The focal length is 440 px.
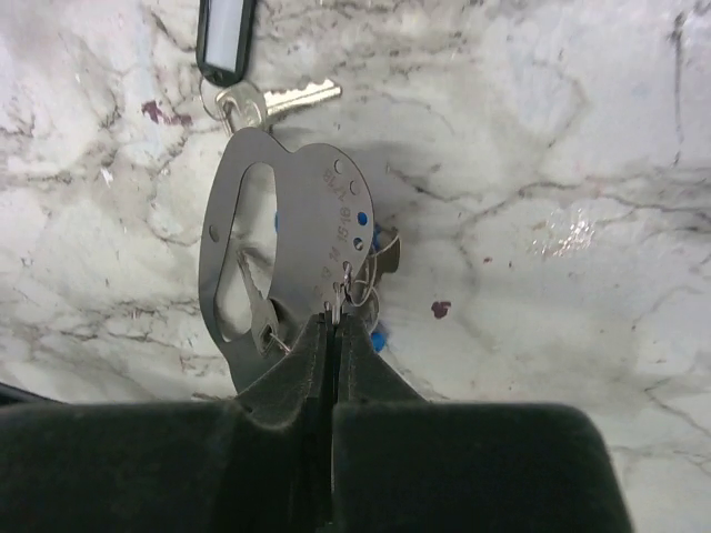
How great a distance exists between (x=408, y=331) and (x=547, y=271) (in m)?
0.065

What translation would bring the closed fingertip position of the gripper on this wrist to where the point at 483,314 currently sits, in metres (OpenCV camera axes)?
(0.058, 0.000, 0.034)

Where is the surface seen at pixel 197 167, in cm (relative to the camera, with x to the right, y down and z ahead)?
(-7.2, -4.6, 19.4)

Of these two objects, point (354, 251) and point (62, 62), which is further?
point (62, 62)

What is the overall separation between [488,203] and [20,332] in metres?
0.310

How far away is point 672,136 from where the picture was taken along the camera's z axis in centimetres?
13.8

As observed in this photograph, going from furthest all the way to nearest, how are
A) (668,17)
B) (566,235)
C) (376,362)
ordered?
1. (566,235)
2. (668,17)
3. (376,362)

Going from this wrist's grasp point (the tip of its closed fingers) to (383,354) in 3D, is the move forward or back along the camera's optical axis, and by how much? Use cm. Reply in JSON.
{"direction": "forward", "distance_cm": 5.8}

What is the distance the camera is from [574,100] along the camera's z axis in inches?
5.57

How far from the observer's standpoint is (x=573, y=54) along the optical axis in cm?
13.7

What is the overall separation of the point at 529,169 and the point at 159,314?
0.202m

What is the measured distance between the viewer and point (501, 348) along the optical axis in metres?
0.188

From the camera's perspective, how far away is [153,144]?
196 mm

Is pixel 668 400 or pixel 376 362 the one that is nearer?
pixel 376 362

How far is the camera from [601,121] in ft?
0.466

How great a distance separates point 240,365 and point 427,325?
101mm

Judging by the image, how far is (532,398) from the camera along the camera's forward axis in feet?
0.636

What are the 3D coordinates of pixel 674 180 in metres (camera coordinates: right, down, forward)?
(0.105, -0.030, 0.143)

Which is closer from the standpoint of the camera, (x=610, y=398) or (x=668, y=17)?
(x=668, y=17)

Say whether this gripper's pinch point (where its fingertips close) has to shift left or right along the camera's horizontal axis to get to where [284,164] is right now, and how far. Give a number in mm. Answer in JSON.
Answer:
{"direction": "left", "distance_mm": 21}

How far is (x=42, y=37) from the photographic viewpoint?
7.46 inches

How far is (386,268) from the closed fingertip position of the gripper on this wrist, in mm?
42

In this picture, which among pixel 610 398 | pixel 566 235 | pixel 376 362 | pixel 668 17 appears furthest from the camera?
pixel 610 398

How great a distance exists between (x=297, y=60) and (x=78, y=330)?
0.219m

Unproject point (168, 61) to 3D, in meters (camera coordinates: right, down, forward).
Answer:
(-0.078, -0.086, 0.177)

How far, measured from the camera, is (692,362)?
16.6cm

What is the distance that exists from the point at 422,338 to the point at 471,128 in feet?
0.303
